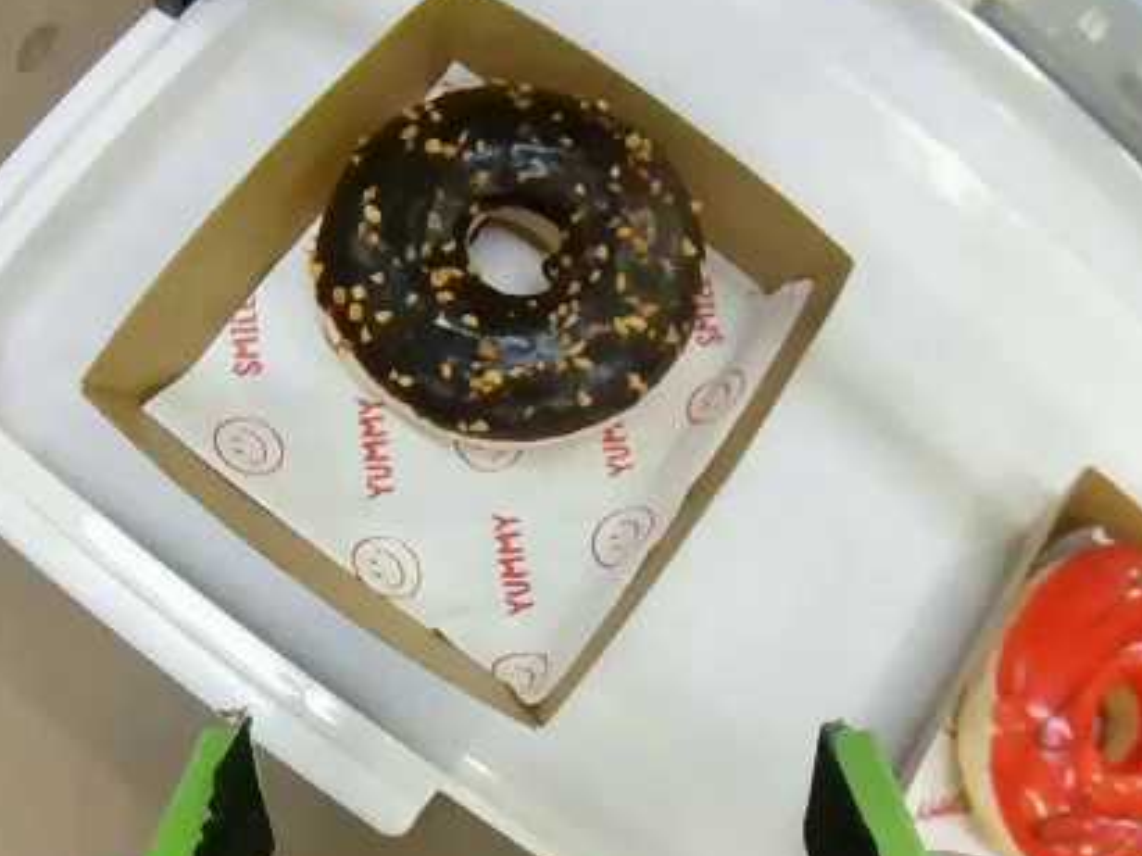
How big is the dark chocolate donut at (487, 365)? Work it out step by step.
True span ≈ 8.8 cm
Edge pixels: (325, 219), (692, 307)
Span in the image = sqrt((692 - 325)^2 + (307 - 219)^2) = 377 px
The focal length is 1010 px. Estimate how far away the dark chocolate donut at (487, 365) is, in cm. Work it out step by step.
Distance from the camera = focal length * true span / span in the image = 1010 * 8.8 / 377 = 23.6 cm
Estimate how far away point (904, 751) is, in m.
0.255
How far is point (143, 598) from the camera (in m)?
0.216
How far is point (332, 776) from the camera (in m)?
0.215
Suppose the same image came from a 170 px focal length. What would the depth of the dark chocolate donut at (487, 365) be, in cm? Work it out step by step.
Distance from the camera = focal length * true span / span in the image = 170 * 8.8 / 377 = 4.0 cm
